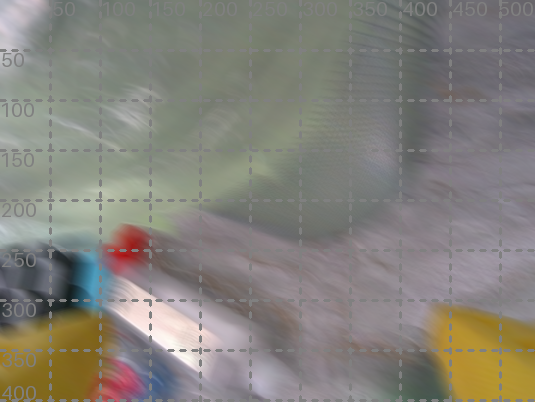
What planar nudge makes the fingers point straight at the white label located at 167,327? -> Left by 0.090 m; down by 0.150 m.
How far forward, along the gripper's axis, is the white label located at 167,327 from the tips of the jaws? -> About 0.143 m.
